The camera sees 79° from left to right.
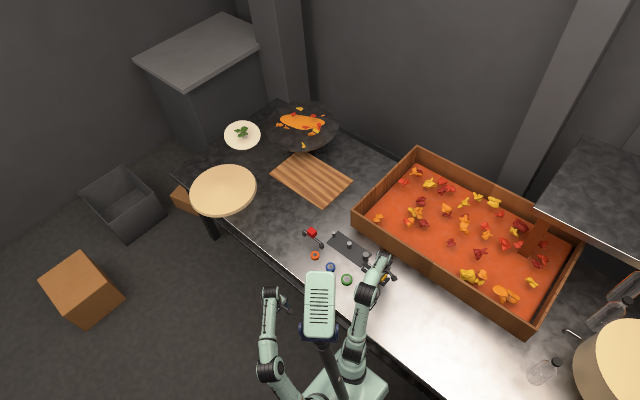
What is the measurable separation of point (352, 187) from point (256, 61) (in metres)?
1.786

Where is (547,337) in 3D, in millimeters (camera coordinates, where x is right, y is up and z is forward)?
(1123, -679, 1907)

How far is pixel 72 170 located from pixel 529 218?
12.689ft

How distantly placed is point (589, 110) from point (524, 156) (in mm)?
437

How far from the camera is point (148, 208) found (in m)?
3.423

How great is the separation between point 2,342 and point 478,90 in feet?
13.326

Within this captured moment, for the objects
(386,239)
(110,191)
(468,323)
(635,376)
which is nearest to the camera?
(635,376)

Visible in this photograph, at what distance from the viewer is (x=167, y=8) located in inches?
140.86

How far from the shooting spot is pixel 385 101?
348.5 cm

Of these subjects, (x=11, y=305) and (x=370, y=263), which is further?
(x=11, y=305)

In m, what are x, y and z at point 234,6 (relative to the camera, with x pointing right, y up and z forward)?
(-0.908, 2.055, 4.102)

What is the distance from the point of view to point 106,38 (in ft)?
10.869

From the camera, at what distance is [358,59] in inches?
133.44

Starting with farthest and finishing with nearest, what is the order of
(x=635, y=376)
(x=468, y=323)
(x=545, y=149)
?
1. (x=545, y=149)
2. (x=468, y=323)
3. (x=635, y=376)

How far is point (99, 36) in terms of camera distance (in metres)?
3.264

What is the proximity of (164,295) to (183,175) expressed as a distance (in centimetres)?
107.1

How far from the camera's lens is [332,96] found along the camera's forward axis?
3.959 m

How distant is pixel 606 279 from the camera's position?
6.802 feet

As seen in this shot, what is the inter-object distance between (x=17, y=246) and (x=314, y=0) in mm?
3470

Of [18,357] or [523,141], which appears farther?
[18,357]

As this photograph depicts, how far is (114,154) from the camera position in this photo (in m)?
3.914

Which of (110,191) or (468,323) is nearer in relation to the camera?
(468,323)

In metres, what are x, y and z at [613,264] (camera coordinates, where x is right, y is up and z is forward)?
(1.793, -0.394, 2.360)
